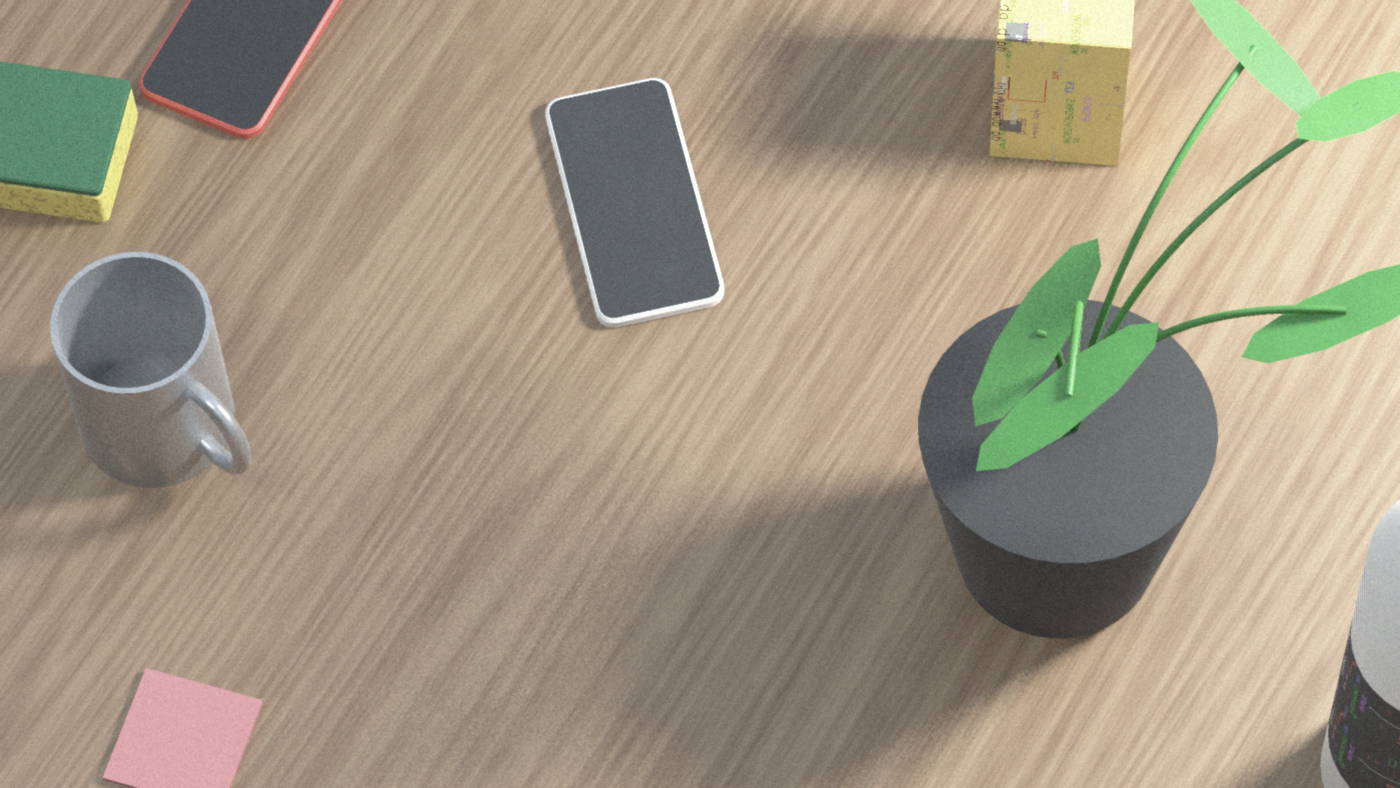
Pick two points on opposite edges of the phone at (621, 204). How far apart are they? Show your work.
Actual size ≈ 6.9 cm
Opposite edges: (571, 218), (696, 186)
Apparent size = √((696 - 571)² + (218 - 186)²) = 129 px
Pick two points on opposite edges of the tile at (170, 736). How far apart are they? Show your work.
Actual size ≈ 6.4 cm
Opposite edges: (124, 724), (242, 756)
Apparent size = √((242 - 124)² + (756 - 724)²) = 122 px
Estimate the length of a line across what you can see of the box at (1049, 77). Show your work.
Actual size ≈ 6.9 cm
Opposite edges: (994, 73), (1126, 83)
Apparent size = √((1126 - 994)² + (83 - 73)²) = 132 px
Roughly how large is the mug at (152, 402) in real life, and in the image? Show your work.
Actual size ≈ 12.9 cm
Opposite edges: (112, 255), (175, 484)
Apparent size = √((175 - 112)² + (484 - 255)²) = 238 px
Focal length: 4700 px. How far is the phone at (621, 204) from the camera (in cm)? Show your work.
Depth = focal length × actual size / apparent size = 4700 × 6.9 / 129 = 251.4 cm
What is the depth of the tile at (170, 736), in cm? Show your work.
Depth = focal length × actual size / apparent size = 4700 × 6.4 / 122 = 246.6 cm
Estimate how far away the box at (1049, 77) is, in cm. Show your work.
Depth = focal length × actual size / apparent size = 4700 × 6.9 / 132 = 245.7 cm
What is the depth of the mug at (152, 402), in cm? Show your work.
Depth = focal length × actual size / apparent size = 4700 × 12.9 / 238 = 254.7 cm
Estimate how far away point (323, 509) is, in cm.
244.8
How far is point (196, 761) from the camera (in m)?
2.38
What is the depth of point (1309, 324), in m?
2.18
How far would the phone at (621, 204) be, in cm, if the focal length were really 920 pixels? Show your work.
Depth = focal length × actual size / apparent size = 920 × 6.9 / 129 = 49.2 cm
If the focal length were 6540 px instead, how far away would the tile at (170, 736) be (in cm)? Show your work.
Depth = focal length × actual size / apparent size = 6540 × 6.4 / 122 = 343.1 cm
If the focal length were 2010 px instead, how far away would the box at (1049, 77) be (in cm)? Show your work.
Depth = focal length × actual size / apparent size = 2010 × 6.9 / 132 = 105.1 cm
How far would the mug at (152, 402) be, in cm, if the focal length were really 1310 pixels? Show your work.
Depth = focal length × actual size / apparent size = 1310 × 12.9 / 238 = 71.0 cm
